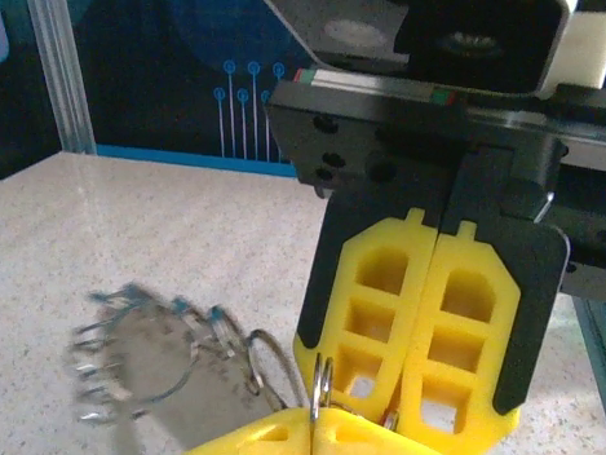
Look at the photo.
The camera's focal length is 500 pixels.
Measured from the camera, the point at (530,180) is eleven centimetres away.
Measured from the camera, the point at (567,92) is twelve centimetres away.
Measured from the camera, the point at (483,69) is ten centimetres away.
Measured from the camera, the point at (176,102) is seventy-seven centimetres away.
